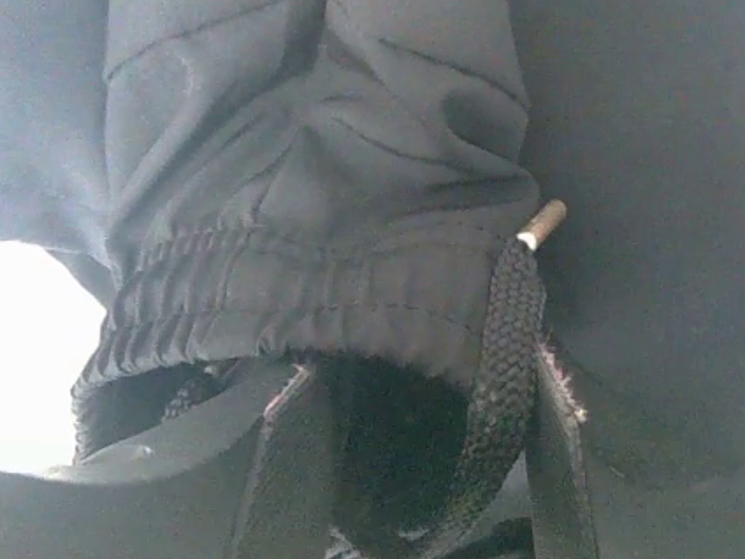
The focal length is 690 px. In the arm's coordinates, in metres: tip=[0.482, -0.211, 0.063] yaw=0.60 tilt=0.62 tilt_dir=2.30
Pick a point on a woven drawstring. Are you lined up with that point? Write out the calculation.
Woven drawstring: at (503, 347)
Spot straight below the gripper: (447, 290)
Offset right in the picture ≈ 0.016 m
Offset up in the picture ≈ 0.009 m (measured parallel to the ground, though from here the point appears below the landing spot)
Picture right, in the arm's axes = (cos(yaw), sin(yaw)) = (cos(0.60), sin(0.60)) = (0.825, 0.565)
Picture up, in the arm's axes = (-sin(yaw), cos(yaw)) = (-0.565, 0.825)
Move = offset right × picture right + offset up × picture up = 0.016 × (0.825, 0.565) + 0.009 × (-0.565, 0.825) = (0.008, 0.016) m
New position = tip + move = (0.482, -0.211) + (0.008, 0.016) = (0.490, -0.195) m
Distance to move = √(0.008² + 0.016²) = 0.018 m
Lined up (within 0.02 m)? 0.018 < 0.02, so yes
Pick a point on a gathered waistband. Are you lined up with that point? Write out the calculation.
Gathered waistband: at (304, 285)
Spot straight below the gripper: (447, 290)
Offset right in the picture ≈ -0.018 m
Offset up in the picture ≈ 0.018 m
Picture right, in the arm's axes = (cos(yaw), sin(yaw)) = (cos(0.60), sin(0.60)) = (0.825, 0.565)
Picture up, in the arm's axes = (-sin(yaw), cos(yaw)) = (-0.565, 0.825)
Move = offset right × picture right + offset up × picture up = -0.018 × (0.825, 0.565) + 0.018 × (-0.565, 0.825) = (-0.025, 0.005) m
New position = tip + move = (0.482, -0.211) + (-0.025, 0.005) = (0.457, -0.206) m
Distance to move = √((-0.025)² + 0.005²) = 0.025 m
Lined up (within 0.02 m)? 0.025 ≥ 0.02, so no
